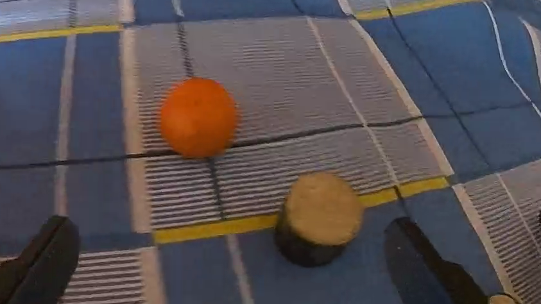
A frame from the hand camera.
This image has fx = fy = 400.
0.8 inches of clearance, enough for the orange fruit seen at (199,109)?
No
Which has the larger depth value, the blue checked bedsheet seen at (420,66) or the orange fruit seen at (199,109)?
The blue checked bedsheet
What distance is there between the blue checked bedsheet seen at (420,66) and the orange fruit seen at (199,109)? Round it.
Around 7 inches
